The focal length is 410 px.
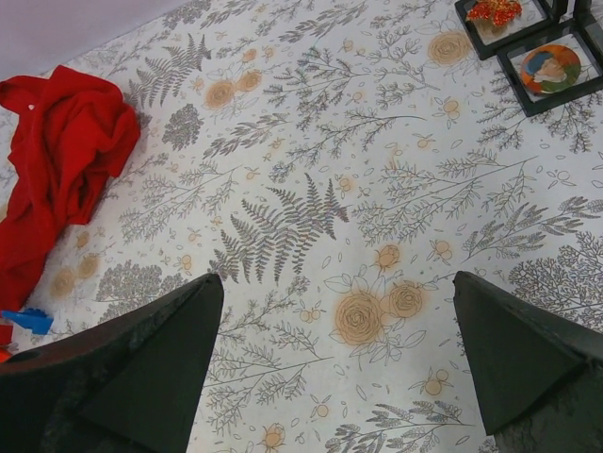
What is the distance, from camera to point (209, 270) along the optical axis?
412 millimetres

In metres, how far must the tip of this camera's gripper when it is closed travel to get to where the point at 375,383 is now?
0.193

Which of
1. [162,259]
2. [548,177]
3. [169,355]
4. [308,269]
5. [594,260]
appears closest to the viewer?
[169,355]

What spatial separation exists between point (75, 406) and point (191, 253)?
364mm

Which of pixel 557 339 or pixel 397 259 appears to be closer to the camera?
pixel 557 339

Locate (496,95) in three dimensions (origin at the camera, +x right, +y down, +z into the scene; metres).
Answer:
(0.169, -0.113, 0.339)

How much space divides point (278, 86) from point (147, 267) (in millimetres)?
242

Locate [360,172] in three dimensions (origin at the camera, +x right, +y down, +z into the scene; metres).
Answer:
(0.055, -0.050, 0.373)

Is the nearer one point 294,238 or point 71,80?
point 294,238

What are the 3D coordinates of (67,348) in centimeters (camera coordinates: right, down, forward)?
(-4.7, 2.4, 8.5)

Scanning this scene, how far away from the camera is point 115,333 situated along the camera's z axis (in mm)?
93

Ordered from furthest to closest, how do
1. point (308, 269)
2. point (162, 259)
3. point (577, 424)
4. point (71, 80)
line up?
point (71, 80)
point (162, 259)
point (308, 269)
point (577, 424)

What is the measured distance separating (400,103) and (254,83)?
18.0 cm

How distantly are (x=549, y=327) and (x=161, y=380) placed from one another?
0.303ft

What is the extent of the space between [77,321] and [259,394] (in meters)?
0.246

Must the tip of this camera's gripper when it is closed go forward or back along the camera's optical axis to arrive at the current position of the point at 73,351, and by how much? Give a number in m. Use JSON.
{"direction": "back", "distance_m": 0.066}

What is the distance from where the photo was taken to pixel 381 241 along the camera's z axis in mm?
342

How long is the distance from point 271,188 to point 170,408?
316mm

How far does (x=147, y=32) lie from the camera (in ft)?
1.971

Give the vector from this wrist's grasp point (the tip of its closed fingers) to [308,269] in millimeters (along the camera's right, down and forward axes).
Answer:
(-6, 18, 215)

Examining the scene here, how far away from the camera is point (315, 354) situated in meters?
0.336

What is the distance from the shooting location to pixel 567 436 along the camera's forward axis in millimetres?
71

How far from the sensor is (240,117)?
1.520 ft

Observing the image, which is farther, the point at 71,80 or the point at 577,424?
the point at 71,80

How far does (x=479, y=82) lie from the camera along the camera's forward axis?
0.350 metres

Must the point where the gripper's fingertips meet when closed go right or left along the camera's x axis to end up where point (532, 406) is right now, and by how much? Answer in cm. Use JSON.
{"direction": "right", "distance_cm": 3.7}

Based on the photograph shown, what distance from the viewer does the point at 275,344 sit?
1.161 ft
